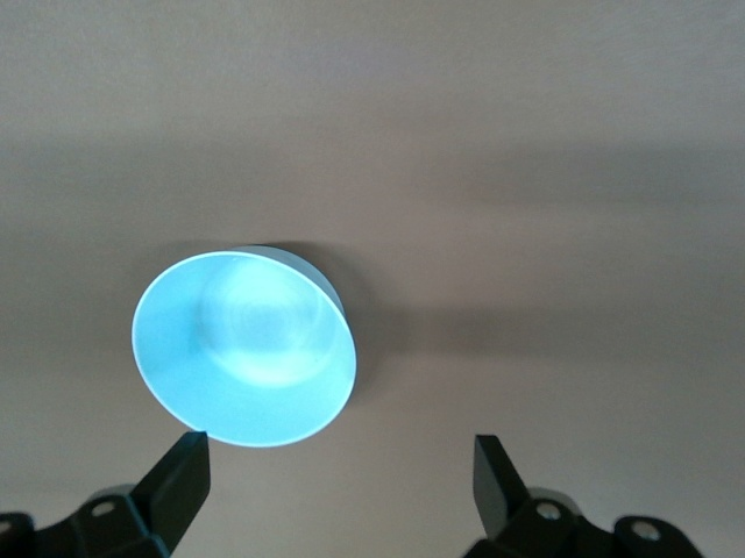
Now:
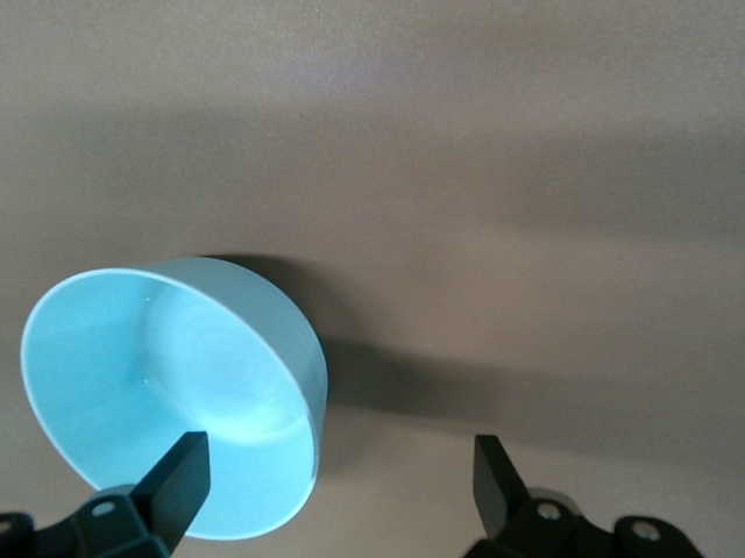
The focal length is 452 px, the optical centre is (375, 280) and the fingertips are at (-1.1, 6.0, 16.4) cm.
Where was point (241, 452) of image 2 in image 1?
[275, 392]
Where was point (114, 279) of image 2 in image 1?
[197, 263]
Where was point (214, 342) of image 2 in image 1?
[258, 308]
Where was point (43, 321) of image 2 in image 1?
[148, 303]
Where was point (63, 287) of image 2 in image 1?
[166, 274]
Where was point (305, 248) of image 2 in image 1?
[328, 233]
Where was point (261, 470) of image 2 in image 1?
[296, 400]
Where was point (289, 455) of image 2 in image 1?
[316, 388]
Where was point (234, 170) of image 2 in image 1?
[275, 181]
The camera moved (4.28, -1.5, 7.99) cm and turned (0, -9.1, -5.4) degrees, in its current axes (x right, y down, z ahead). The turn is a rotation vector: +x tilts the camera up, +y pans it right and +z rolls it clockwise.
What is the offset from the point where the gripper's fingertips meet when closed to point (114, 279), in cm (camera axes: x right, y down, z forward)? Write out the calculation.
In image 1: (197, 263)
Lens distortion: small
Corrected for the turn = (197, 263) rotated by (0, 9.1, 5.4) degrees = (278, 251)
Shift in x = 278 - 114 = 164 px
Pixels from centre = 278 - 375 = -97 px
Depth = (focal length × move right - pixels from centre × move ahead) / shift = (452 × 4.28 - (-97) × 7.99) / 164 = (1934.56 - (-775.03)) / 164 = 2709.59 / 164 = 16.5 cm
Right of the camera = (x - centre x) × depth / focal length = (114 - 375) × 16.5 / 452 = -9.5 cm
Down from the camera = (y - centre y) × depth / focal length = (279 - 280) × 16.5 / 452 = 0.0 cm
Offset = (right, down, depth) - fingertips = (-9.5, 0.0, 16.5) - (-1.1, 6.0, 16.4) = (-8.4, -6.0, 0.1) cm
Would the fingertips close on that exact spot? no
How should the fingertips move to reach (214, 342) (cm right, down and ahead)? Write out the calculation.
In image 1: (258, 308)
Lens distortion: small
Corrected for the turn = (258, 308) rotated by (0, 9.1, 5.4) degrees = (330, 300)
Shift in x = 330 - 214 = 116 px
Pixels from centre = 330 - 375 = -45 px
Depth = (focal length × move right - pixels from centre × move ahead) / shift = (452 × 4.28 - (-45) × 7.99) / 116 = (1934.56 - (-359.55)) / 116 = 2294.11 / 116 = 19.8 cm
Right of the camera = (x - centre x) × depth / focal length = (214 - 375) × 19.8 / 452 = -7.1 cm
Down from the camera = (y - centre y) × depth / focal length = (342 - 280) × 19.8 / 452 = 2.7 cm
Offset = (right, down, depth) - fingertips = (-7.1, 2.7, 19.8) - (-1.1, 6.0, 16.4) = (-6.0, -3.3, 3.4) cm
Would the fingertips close on that exact spot? no
